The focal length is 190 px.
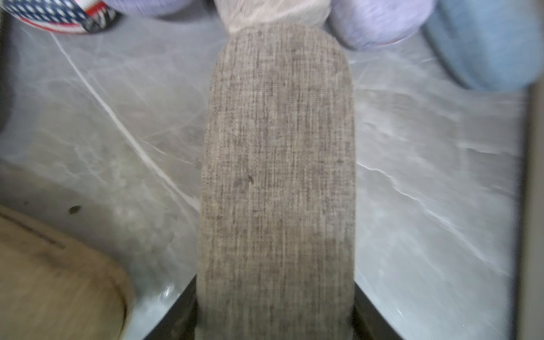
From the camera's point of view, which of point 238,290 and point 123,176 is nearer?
point 238,290

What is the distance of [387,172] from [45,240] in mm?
199

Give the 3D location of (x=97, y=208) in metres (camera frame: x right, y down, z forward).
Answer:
(-0.106, 0.023, 0.116)

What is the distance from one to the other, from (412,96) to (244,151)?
5.52 inches

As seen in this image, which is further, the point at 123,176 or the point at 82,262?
the point at 123,176

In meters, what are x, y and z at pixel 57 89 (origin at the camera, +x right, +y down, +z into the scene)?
(-0.134, -0.046, 0.119)

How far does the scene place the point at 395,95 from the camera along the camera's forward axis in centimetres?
13.8

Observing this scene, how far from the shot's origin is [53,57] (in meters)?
0.12

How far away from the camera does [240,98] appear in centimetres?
6.9

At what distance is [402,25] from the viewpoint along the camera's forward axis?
0.11 meters

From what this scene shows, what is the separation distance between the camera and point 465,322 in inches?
5.08

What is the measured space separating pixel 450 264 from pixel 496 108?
0.379 ft

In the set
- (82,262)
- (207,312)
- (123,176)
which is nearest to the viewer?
(207,312)

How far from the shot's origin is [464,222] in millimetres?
134

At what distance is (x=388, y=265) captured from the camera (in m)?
0.13

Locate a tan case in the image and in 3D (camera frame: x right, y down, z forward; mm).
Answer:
(59,279), at (-94, 47, 85)

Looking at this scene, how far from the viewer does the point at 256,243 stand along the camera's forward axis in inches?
2.49

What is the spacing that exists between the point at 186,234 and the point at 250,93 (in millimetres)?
93

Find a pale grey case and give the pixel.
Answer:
(277, 10)
